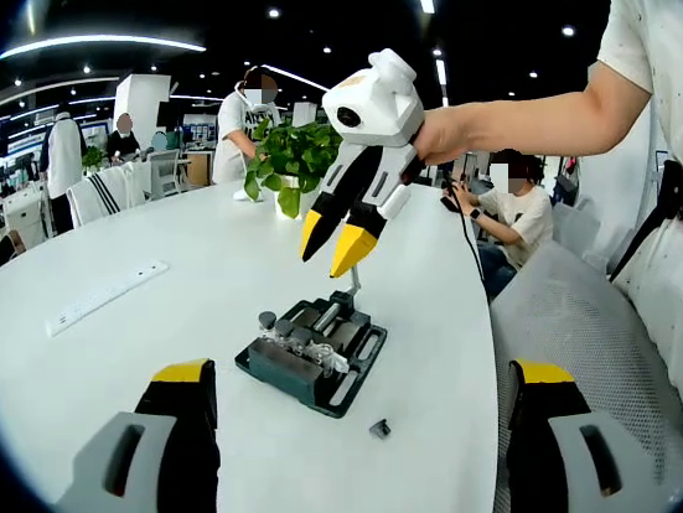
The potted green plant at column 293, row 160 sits 25.8 inches from the camera.
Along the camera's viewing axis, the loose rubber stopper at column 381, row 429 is 7.7 inches out.
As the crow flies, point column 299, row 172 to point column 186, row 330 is 19.6 inches.
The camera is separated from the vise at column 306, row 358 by 9.2 inches.
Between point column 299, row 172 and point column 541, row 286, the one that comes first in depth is point column 541, row 286.
